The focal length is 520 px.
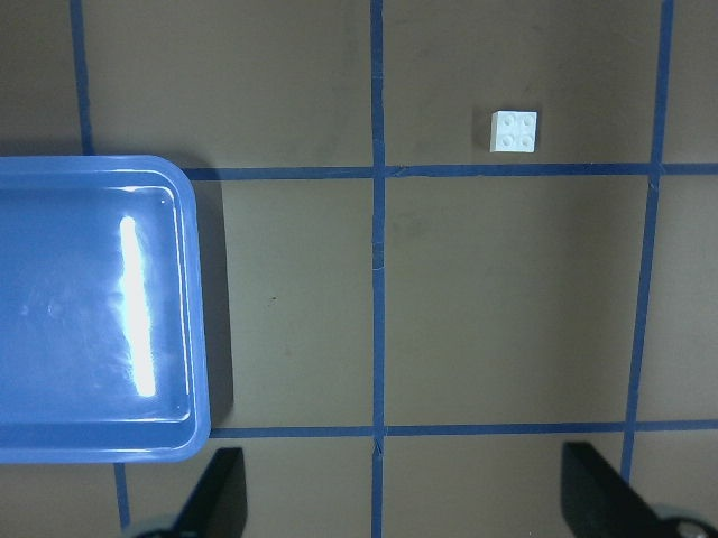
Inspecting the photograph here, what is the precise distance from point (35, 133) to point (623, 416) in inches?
22.82

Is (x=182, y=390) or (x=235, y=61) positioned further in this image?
(x=182, y=390)

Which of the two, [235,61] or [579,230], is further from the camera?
[579,230]

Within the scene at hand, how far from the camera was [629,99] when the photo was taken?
43.6 cm

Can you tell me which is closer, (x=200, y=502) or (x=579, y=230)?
(x=200, y=502)

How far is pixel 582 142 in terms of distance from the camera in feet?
1.452

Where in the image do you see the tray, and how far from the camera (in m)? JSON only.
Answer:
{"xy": [101, 308], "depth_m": 0.461}

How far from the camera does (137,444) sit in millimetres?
462

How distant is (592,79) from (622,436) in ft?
1.075

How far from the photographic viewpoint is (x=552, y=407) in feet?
1.598

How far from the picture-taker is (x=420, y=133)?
43.9 cm

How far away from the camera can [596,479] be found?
4.84 inches

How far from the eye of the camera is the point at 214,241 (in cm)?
45.3

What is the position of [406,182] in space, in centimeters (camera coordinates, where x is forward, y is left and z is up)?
(44.7, -3.9, 7.5)

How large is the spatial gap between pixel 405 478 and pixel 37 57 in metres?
0.489

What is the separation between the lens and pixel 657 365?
0.481 m

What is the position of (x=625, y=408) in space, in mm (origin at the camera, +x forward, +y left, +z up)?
(488, -248, -131)

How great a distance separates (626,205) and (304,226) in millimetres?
280
